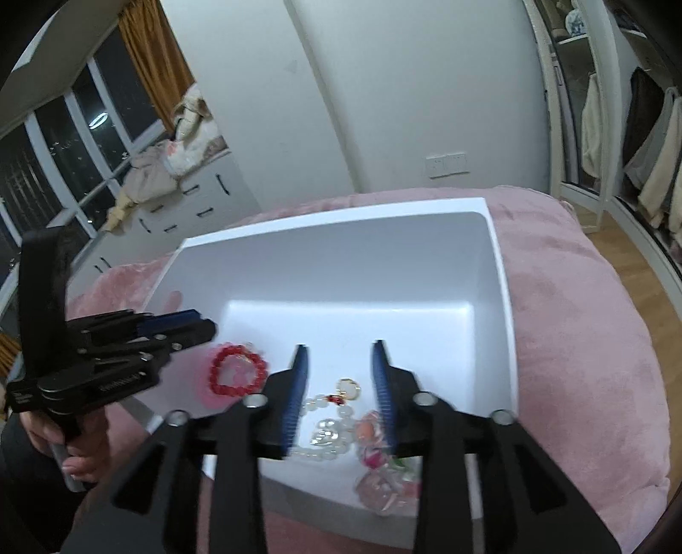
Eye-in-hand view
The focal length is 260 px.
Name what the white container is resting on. A pink, plush-looking surface
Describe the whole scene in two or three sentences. A white open container holding several beaded bracelets sits on a pink, plush-looking surface in a room. A hand at the left holds a black gripper, and another pair of black gripper jaws reaches in from the bottom of the view. In the background are white walls, dark windows with an orange-brown curtain, white drawers with clothing or fabric on top, and hanging clothes on the right.
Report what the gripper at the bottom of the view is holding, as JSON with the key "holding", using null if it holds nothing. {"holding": null}
How far is point (x=359, y=141) from where the picture was taken in centimetres? Answer in a sentence. Point (x=359, y=141) appears at a camera distance of 87.4 centimeters.
Point (x=535, y=286) and point (x=149, y=110): distance in centimetres? Answer in a sentence. A straight line from point (x=535, y=286) to point (x=149, y=110) would be 246.9 centimeters long.
What is the distance between the camera and the white bin @ (x=341, y=222) in centimetres? Answer in a sentence. The distance between the lens and the white bin @ (x=341, y=222) is 17.6 centimeters.
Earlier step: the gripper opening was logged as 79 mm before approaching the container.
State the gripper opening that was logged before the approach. The logged gripper opening was 79 mm.
